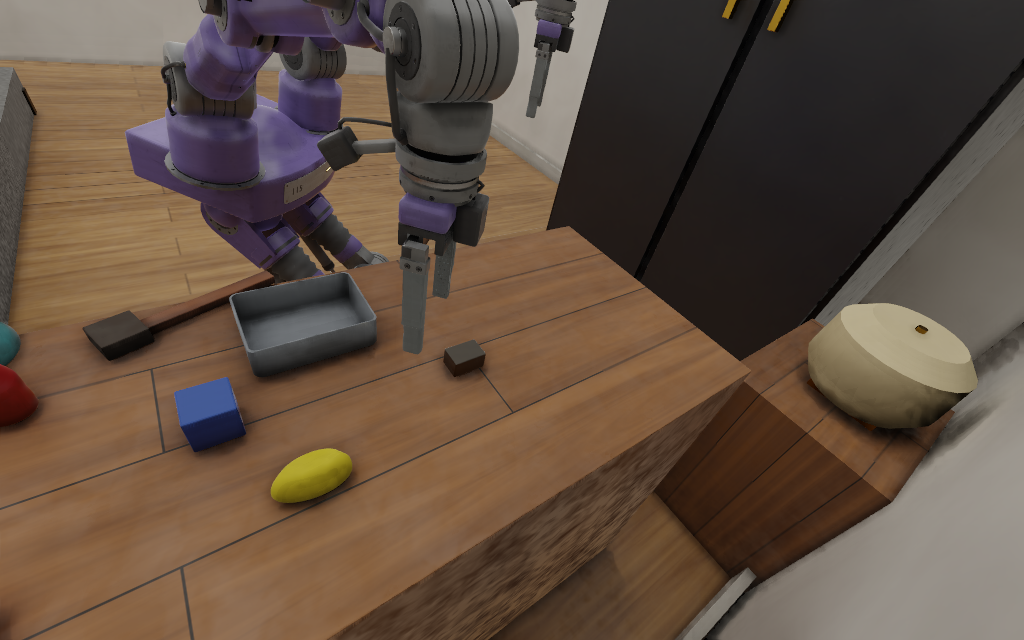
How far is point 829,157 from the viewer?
1252 millimetres

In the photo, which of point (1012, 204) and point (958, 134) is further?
point (1012, 204)

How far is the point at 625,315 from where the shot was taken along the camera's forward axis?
79.7cm

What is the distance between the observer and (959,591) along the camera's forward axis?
0.421m

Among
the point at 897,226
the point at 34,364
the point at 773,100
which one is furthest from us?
the point at 773,100

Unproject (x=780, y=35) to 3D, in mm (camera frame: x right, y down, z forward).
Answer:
(790, -837, 1270)

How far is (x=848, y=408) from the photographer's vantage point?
98.2cm

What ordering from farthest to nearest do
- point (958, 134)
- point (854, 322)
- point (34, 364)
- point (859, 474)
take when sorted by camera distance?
1. point (958, 134)
2. point (854, 322)
3. point (859, 474)
4. point (34, 364)

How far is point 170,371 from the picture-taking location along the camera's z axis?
532 mm

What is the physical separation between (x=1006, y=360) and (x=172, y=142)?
2.041 meters

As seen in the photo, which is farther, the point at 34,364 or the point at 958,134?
the point at 958,134

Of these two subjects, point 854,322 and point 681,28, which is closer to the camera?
point 854,322

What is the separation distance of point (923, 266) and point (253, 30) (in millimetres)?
2212

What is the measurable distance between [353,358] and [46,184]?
8.125 ft

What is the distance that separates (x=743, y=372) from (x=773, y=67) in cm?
109.8

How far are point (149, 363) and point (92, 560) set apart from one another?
236 mm

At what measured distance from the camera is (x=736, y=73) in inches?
55.84

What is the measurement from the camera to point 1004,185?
144.2 centimetres

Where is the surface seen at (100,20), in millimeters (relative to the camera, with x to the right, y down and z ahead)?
(-2911, -2119, 3054)

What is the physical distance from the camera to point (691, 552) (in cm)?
127.2

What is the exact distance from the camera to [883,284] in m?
1.772

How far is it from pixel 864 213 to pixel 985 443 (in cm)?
73.5

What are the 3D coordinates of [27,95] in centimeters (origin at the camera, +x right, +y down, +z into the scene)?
(-268.8, -124.6, 239.6)
